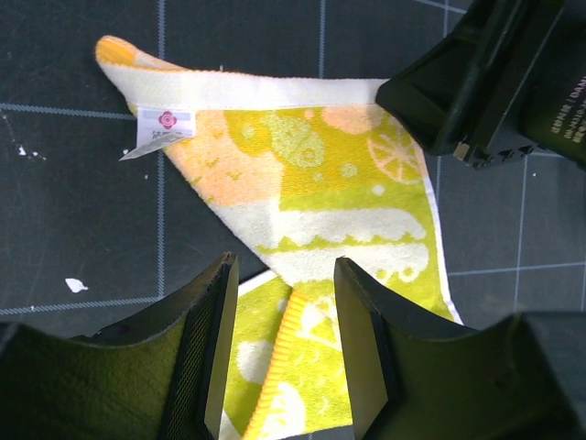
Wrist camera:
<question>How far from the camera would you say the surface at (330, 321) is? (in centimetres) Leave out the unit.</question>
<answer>25.5</answer>
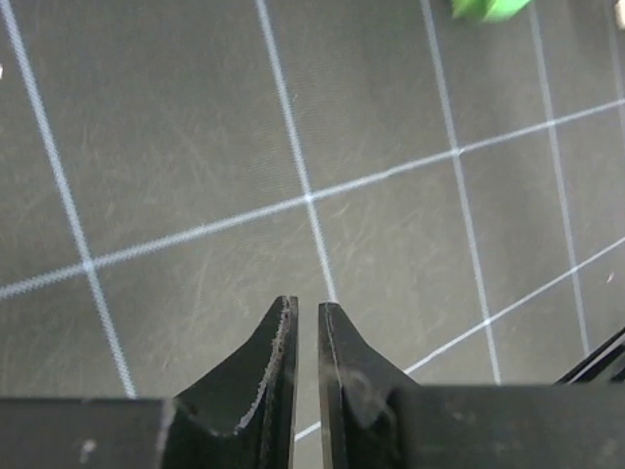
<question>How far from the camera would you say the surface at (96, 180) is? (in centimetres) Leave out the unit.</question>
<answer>20.2</answer>
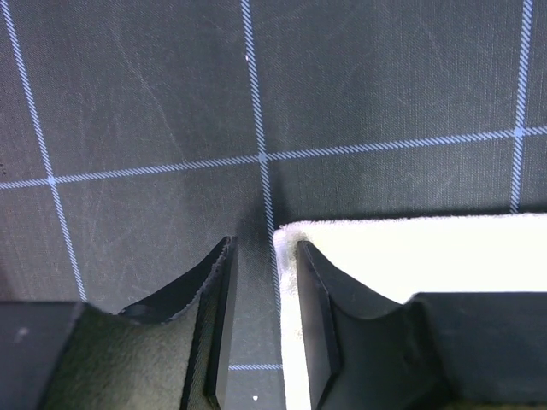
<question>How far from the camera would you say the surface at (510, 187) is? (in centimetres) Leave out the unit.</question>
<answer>13.8</answer>
